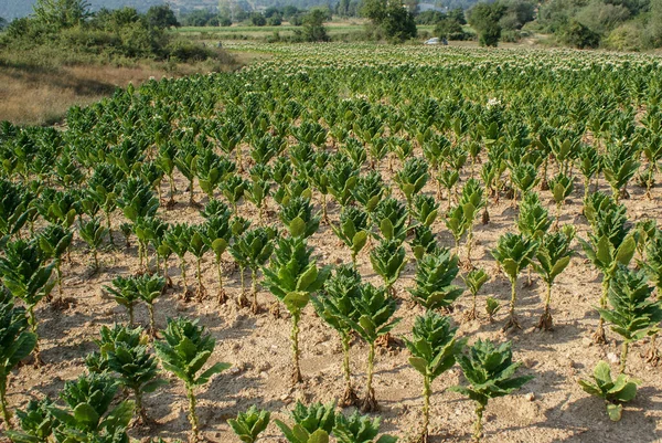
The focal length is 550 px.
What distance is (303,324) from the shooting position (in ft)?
24.7

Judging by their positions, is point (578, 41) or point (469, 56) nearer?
point (469, 56)

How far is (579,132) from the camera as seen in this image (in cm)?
1311

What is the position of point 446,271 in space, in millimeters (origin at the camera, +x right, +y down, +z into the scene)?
(1313, 565, 6301)

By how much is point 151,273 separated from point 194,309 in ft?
5.35

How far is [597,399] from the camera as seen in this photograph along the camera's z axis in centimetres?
577

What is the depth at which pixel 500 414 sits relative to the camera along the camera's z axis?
5664 millimetres

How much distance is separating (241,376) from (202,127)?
11.7 metres

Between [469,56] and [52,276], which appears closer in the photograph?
[52,276]

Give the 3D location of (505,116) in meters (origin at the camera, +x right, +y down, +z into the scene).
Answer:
(5.28, -3.16, 16.70)

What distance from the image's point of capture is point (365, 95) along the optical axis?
25.2m

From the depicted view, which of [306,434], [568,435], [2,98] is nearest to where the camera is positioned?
[306,434]

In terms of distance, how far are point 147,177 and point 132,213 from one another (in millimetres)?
2443

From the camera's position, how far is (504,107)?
19.4m

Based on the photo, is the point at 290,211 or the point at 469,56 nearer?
the point at 290,211

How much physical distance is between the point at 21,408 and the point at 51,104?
23790 millimetres

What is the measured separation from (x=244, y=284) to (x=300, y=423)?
4375 mm

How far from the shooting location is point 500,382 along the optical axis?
4875mm

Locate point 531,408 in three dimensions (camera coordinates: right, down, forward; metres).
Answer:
(2.06, 1.92, 5.70)

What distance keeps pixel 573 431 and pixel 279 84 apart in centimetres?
2466

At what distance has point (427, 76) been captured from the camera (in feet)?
102

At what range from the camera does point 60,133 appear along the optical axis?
58.5 ft

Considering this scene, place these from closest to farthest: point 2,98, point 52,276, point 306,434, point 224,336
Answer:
point 306,434
point 224,336
point 52,276
point 2,98
